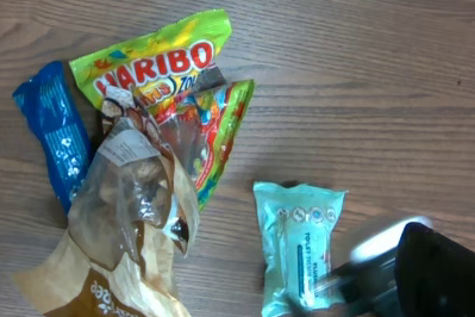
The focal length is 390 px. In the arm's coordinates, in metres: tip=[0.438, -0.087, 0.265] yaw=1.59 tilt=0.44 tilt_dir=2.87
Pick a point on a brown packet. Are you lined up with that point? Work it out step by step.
Brown packet: pixel (102, 279)
Spot straight below the gripper: (150, 144)
Error right in the picture ≈ -0.034 m
Error up in the picture ≈ -0.094 m
Picture right, in the arm's axes = (cos(yaw), sin(yaw)) = (cos(1.59), sin(1.59)) = (-0.019, 1.000)
Picture up, in the arm's axes = (-sin(yaw), cos(yaw)) = (-1.000, -0.019)
Move = error right * picture right + error up * picture up = -0.034 * (-0.019, 1.000) + (-0.094) * (-1.000, -0.019) = (0.095, -0.032) m
New position = tip + move = (0.438, -0.087) + (0.095, -0.032) = (0.533, -0.119) m
Distance to move = sqrt(0.095^2 + (-0.032)^2) = 0.100 m
Lined up (within 0.02 m)? 0.100 >= 0.02, so no
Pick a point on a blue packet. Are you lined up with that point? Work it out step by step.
Blue packet: pixel (41, 94)
Spot straight below the gripper: (150, 144)
Error right in the picture ≈ -0.085 m
Error up in the picture ≈ 0.036 m
Picture right, in the arm's axes = (cos(yaw), sin(yaw)) = (cos(1.59), sin(1.59)) = (-0.019, 1.000)
Picture up, in the arm's axes = (-sin(yaw), cos(yaw)) = (-1.000, -0.019)
Move = error right * picture right + error up * picture up = -0.085 * (-0.019, 1.000) + 0.036 * (-1.000, -0.019) = (-0.034, -0.086) m
New position = tip + move = (0.438, -0.087) + (-0.034, -0.086) = (0.404, -0.173) m
Distance to move = sqrt((-0.034)^2 + (-0.086)^2) = 0.092 m
Lined up (within 0.02 m)? 0.092 >= 0.02, so no
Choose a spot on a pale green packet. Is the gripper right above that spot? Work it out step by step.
Pale green packet: pixel (300, 209)
Spot straight below the gripper: (150, 144)
Error right in the picture ≈ 0.139 m
Error up in the picture ≈ -0.068 m
Picture right, in the arm's axes = (cos(yaw), sin(yaw)) = (cos(1.59), sin(1.59)) = (-0.019, 1.000)
Picture up, in the arm's axes = (-sin(yaw), cos(yaw)) = (-1.000, -0.019)
Move = error right * picture right + error up * picture up = 0.139 * (-0.019, 1.000) + (-0.068) * (-1.000, -0.019) = (0.065, 0.140) m
New position = tip + move = (0.438, -0.087) + (0.065, 0.140) = (0.503, 0.053) m
Distance to move = sqrt(0.065^2 + 0.140^2) = 0.154 m
Lined up (within 0.02 m)? 0.154 >= 0.02, so no
